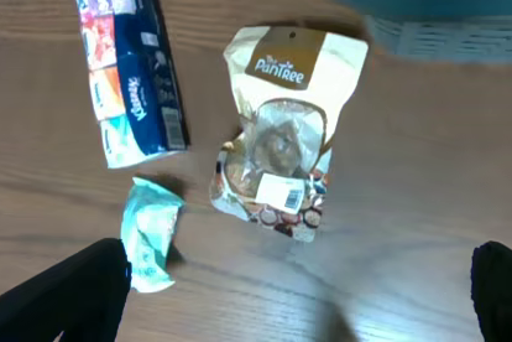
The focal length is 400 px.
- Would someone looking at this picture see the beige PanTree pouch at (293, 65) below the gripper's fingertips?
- no
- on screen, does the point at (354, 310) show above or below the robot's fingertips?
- below
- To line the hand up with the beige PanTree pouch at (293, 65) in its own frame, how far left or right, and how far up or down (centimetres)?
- left by 0.5 cm; down by 5.7 cm
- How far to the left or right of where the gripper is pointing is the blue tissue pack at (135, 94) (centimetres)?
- left by 17.1 cm
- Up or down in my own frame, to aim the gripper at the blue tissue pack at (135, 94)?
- down
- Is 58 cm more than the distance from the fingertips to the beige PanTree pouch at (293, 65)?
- yes
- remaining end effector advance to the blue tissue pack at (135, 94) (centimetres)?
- around 31.7 cm
